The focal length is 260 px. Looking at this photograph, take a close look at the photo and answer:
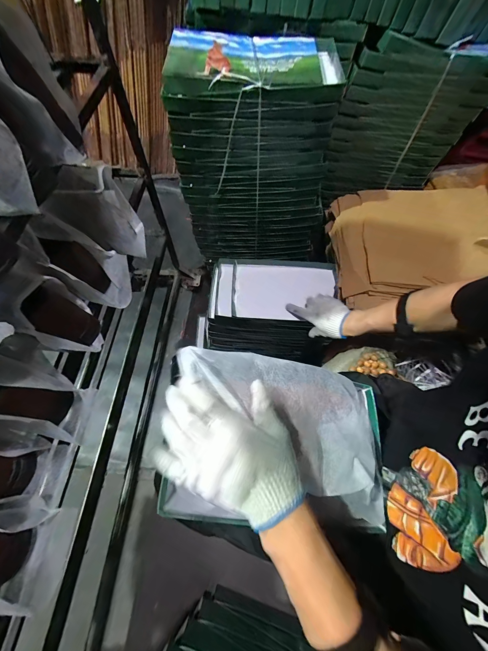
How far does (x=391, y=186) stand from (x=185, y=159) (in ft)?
2.519

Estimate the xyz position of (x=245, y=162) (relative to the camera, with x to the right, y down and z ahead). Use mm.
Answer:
(3, -416, 655)

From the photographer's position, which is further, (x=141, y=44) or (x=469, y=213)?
(x=141, y=44)

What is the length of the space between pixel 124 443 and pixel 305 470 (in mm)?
887

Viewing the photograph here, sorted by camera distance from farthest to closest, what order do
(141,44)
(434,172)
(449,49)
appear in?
(141,44)
(434,172)
(449,49)

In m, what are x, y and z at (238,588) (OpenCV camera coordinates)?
(-0.016, 0.813, 0.792)

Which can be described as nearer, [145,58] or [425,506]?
[425,506]

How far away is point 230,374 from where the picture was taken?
33.3cm

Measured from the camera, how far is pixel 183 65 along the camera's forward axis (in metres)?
0.531

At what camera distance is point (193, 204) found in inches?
31.09

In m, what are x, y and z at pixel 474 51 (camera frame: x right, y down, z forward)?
(0.593, -0.706, 0.661)

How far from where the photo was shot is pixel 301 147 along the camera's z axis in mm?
635

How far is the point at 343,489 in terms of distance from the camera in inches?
12.58

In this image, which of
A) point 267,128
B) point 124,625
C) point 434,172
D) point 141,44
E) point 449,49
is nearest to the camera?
point 267,128

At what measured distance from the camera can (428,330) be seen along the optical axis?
500mm

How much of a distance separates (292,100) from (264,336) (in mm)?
598

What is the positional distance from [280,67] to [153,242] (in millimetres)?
644

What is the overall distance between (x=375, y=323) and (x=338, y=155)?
25.02 inches

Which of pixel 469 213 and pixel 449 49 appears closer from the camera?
pixel 449 49

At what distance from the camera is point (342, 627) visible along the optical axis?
0.223 m

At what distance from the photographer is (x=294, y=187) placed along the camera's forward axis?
73.1cm

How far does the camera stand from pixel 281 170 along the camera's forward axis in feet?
2.218

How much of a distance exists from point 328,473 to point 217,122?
0.708 metres
